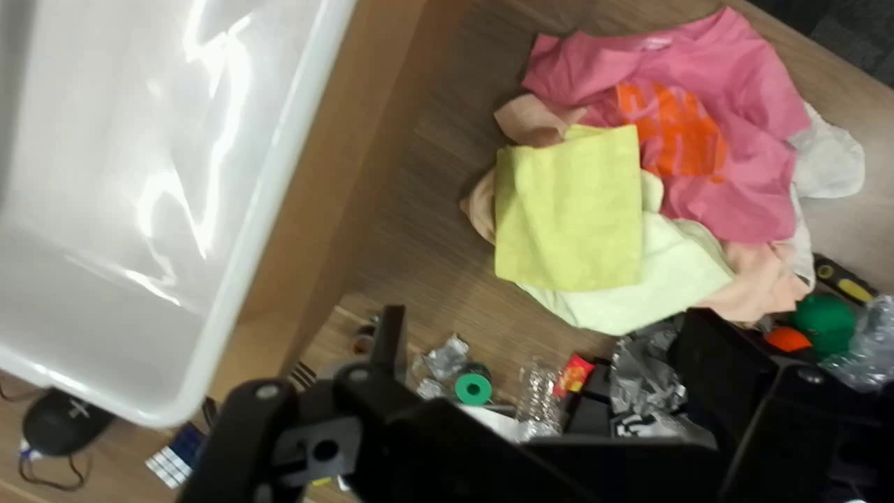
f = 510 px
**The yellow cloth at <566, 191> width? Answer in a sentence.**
The yellow cloth at <566, 191> measures 161 millimeters across.

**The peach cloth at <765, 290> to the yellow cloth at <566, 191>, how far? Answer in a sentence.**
distance from the peach cloth at <765, 290> to the yellow cloth at <566, 191> is roughly 246 millimeters

